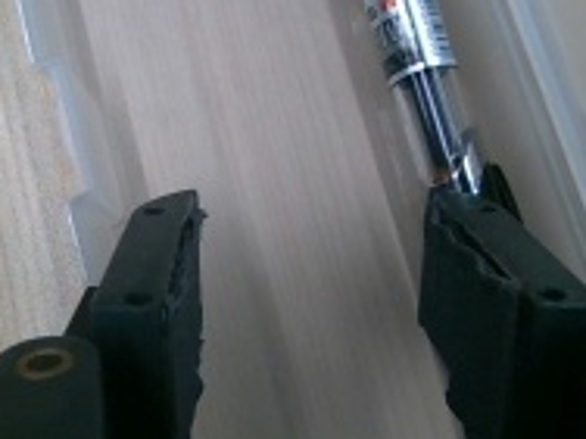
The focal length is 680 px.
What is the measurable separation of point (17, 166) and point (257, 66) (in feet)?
0.149

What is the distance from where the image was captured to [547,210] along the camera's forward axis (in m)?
0.118

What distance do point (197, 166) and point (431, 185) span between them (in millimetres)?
40

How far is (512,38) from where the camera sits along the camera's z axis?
0.406 ft

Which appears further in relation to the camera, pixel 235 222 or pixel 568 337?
pixel 235 222

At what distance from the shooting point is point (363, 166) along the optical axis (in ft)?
0.389

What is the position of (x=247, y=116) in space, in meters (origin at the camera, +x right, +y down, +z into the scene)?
(-0.008, -0.018, 0.119)

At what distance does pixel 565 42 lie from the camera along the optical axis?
12.4 centimetres

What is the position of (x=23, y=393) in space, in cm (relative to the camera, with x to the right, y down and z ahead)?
(-2.5, 1.6, 6.1)

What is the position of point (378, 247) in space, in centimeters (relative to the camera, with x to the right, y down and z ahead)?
(1.4, 0.5, 11.7)

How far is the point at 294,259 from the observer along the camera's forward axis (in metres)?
0.116

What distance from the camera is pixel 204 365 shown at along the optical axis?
0.370ft

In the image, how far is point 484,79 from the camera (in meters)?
0.123

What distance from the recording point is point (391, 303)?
0.116 m

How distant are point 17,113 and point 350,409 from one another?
77 millimetres

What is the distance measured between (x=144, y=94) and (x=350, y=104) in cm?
3.6

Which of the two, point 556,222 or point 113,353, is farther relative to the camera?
point 556,222

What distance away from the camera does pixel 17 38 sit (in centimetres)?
11.8

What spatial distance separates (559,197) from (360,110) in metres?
0.038
